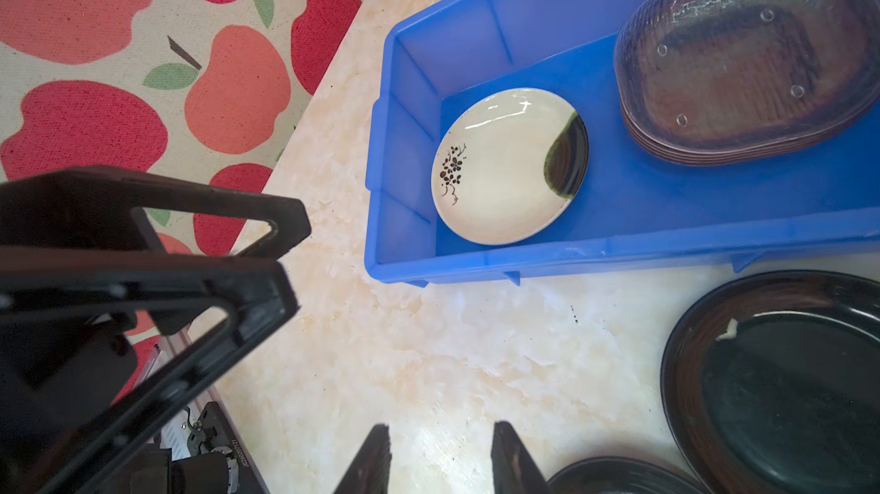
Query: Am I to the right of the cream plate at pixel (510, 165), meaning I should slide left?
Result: No
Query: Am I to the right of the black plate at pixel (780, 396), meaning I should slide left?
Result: No
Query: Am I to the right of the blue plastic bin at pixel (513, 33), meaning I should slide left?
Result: No
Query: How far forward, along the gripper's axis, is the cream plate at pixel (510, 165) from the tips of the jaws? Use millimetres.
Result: About 262 millimetres.
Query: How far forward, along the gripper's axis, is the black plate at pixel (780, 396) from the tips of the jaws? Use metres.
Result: Approx. 0.079 metres.
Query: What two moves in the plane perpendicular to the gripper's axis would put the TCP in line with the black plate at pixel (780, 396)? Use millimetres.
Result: 213 millimetres to the right; 76 millimetres down.
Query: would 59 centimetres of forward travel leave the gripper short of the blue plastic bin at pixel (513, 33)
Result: No
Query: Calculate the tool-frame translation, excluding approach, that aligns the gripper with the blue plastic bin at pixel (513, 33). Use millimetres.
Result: 76 millimetres to the right; 127 millimetres up.
